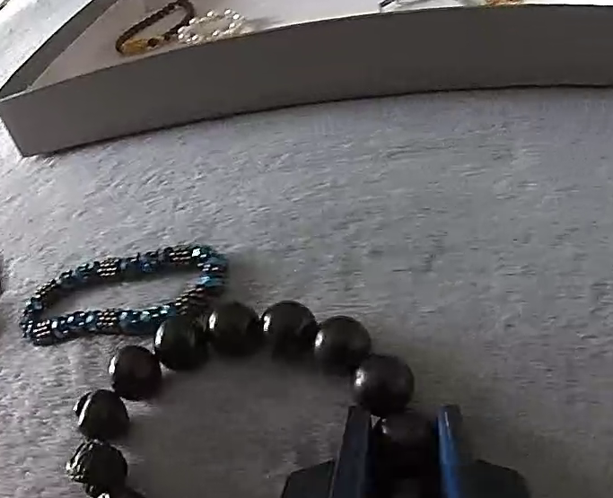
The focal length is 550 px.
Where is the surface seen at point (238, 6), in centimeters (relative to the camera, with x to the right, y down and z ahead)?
(-4.8, -15.6, 33.3)

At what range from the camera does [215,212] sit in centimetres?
18.8

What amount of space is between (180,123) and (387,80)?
91mm

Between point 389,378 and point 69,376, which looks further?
point 69,376

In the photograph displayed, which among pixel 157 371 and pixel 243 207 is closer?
pixel 157 371

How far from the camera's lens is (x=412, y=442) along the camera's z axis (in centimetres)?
10.7

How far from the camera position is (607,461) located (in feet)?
0.324

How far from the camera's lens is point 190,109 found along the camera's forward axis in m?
0.228

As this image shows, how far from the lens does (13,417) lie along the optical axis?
0.146 m

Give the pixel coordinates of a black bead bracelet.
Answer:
[227, 333]

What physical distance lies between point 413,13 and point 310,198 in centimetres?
7.8

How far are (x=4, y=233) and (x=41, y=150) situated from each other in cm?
5.3

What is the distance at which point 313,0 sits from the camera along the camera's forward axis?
12.27 inches

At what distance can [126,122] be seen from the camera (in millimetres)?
235

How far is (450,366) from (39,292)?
0.455 ft

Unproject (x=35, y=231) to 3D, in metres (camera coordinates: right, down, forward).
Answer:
(-0.113, -0.009, 0.210)

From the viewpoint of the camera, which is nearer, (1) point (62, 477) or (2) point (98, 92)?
(1) point (62, 477)

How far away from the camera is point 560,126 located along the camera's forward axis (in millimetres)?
182
